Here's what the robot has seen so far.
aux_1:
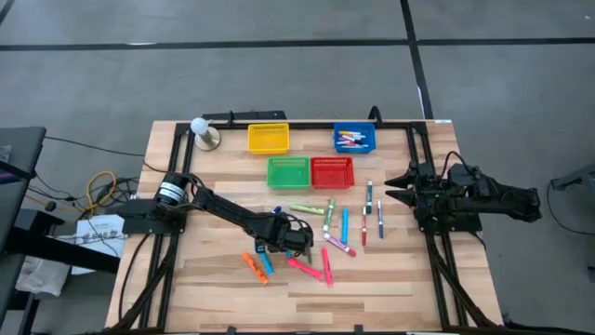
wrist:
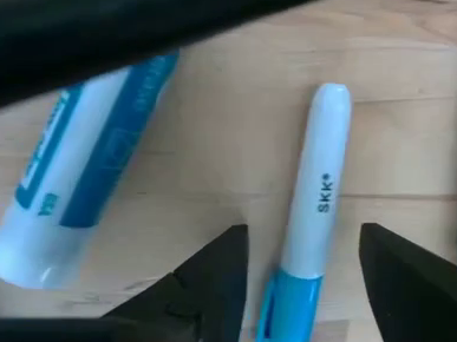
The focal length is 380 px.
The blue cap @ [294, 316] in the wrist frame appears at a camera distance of 9 centimetres.
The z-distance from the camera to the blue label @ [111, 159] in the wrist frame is 7 centimetres.
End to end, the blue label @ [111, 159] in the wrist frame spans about 4 centimetres.
